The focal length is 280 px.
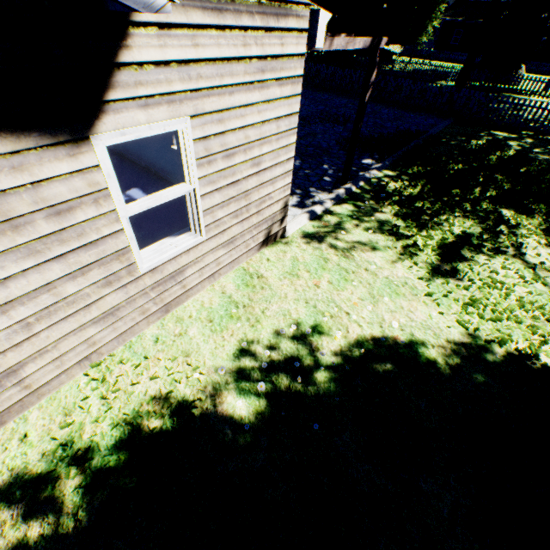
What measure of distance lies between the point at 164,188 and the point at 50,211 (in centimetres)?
505

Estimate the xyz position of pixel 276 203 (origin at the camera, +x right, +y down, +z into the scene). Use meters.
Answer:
(0.02, -1.32, 5.07)

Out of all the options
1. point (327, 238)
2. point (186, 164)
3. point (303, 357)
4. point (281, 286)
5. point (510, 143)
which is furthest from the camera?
point (510, 143)

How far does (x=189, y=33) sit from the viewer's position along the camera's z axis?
8.41 feet

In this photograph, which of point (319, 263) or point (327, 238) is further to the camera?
point (327, 238)

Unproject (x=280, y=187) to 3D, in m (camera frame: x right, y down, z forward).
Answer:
(0.10, -1.57, 4.94)

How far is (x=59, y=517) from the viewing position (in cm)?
249

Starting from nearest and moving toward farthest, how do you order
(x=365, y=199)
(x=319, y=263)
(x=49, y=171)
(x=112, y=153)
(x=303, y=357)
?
(x=49, y=171)
(x=303, y=357)
(x=319, y=263)
(x=365, y=199)
(x=112, y=153)

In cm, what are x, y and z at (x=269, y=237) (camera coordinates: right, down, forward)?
(-11, -74, 546)

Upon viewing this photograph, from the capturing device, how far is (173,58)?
100 inches

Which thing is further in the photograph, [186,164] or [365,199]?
[365,199]

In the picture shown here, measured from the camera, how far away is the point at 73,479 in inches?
106

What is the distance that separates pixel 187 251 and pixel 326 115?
12.5m

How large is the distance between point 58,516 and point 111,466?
1.62ft

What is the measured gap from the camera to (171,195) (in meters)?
3.23

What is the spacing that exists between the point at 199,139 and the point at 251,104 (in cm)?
91

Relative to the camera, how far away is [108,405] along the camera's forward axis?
126 inches

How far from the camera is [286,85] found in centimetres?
385

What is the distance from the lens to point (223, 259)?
4.62 meters

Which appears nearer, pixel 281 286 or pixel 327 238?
pixel 281 286

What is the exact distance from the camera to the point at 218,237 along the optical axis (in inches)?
168

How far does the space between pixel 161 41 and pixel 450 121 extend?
53.7 feet

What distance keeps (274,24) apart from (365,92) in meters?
3.91
